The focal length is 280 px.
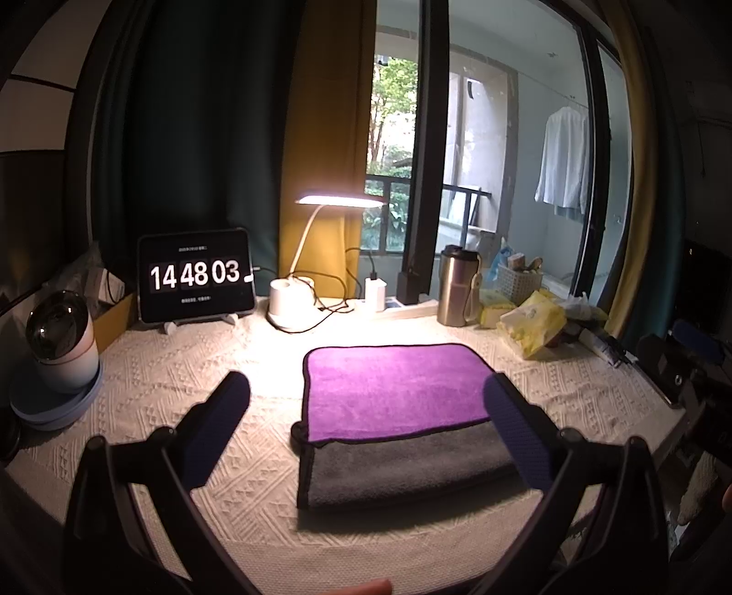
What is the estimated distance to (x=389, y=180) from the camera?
6.928ft

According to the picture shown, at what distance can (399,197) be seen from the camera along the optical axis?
90.71 inches

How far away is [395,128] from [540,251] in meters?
1.766

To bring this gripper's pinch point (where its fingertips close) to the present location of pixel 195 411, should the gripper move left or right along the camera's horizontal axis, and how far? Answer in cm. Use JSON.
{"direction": "left", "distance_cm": 5.7}

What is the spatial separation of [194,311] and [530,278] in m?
0.765

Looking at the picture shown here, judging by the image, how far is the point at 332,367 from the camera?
0.418 metres

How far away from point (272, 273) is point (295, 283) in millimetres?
81

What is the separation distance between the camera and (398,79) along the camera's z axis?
1.788 meters

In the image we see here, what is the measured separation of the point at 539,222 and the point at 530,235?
6.28 inches

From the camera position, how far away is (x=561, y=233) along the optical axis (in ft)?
6.618

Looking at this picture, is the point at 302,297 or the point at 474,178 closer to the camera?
the point at 302,297

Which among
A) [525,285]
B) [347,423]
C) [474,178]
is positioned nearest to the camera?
[347,423]

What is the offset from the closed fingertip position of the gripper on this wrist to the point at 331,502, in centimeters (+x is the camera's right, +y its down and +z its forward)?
(-2.8, 14.5, 6.5)

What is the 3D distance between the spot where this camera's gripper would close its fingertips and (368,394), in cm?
25.5

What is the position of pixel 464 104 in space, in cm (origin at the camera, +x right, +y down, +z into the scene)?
(103.3, -197.0, 226.0)

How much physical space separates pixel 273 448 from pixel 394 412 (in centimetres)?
15.6

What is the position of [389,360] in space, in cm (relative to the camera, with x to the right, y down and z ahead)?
(4.2, 10.5, 45.0)

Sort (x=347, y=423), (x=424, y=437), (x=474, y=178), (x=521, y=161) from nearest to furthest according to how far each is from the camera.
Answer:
(x=424, y=437), (x=347, y=423), (x=521, y=161), (x=474, y=178)

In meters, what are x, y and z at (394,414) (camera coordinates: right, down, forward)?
(0.039, 0.149, 0.332)

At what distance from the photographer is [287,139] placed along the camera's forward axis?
18.71 inches

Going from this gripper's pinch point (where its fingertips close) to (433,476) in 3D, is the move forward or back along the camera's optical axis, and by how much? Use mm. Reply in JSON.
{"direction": "forward", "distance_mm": 91}

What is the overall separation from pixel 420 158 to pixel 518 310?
47.8 cm

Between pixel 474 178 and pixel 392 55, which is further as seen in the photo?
pixel 474 178

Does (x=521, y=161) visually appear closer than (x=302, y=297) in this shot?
No

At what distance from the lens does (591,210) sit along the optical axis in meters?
0.855

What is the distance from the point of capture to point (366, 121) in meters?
0.487

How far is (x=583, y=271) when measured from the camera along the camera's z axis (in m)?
0.952
